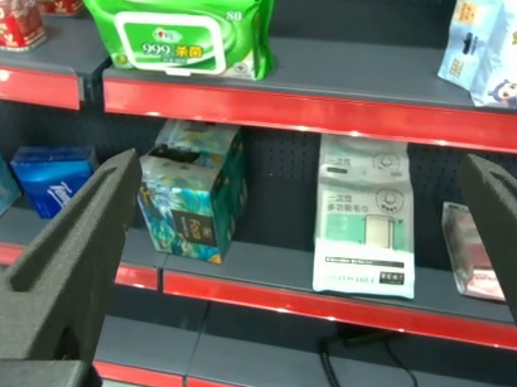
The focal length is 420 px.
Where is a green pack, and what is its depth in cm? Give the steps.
Pixel: (184, 23)
Endpoints: (97, 24), (267, 25)
Size in the image = sqrt((267 - 97)**2 + (25 - 24)**2) = 170 px
Physical size ~ 18.1 cm
Depth = focal length * physical size / size in the image = 420 * 18.1 / 170 = 44.7 cm
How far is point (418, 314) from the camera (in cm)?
69.5
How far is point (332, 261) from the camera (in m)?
0.708
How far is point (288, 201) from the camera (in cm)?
87.3
